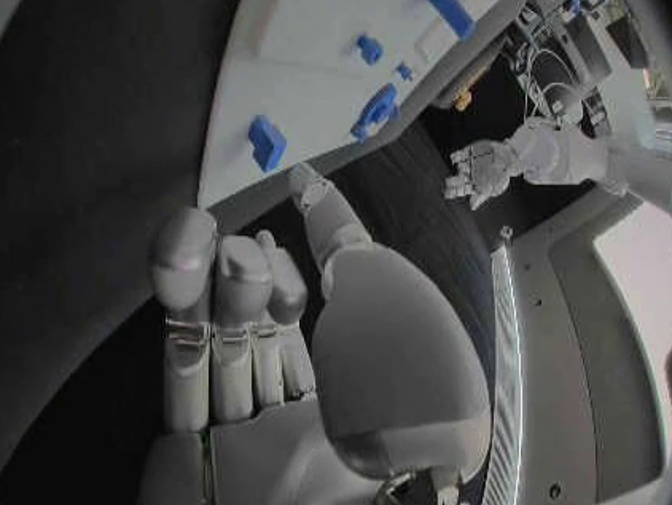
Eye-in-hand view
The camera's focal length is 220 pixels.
[INFO] the small blue block at x=268, y=142 width, estimated: 20mm
